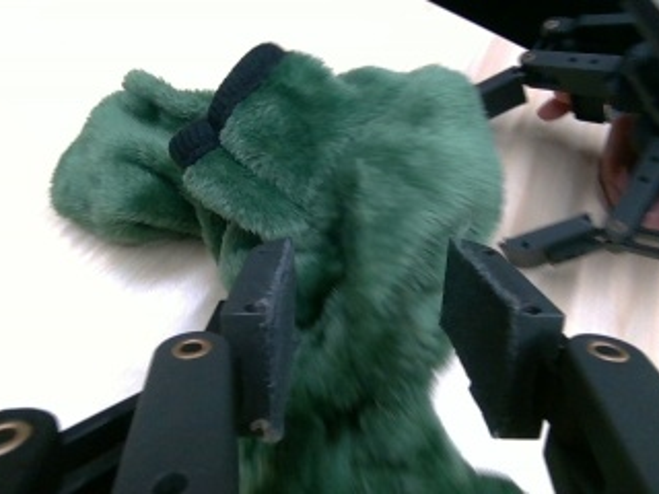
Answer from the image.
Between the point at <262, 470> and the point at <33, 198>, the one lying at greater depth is the point at <33, 198>.
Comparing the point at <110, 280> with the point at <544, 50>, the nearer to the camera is the point at <110, 280>.
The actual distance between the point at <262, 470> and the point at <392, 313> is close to 2.0 inches.
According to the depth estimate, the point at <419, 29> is 12.5 inches from the camera.
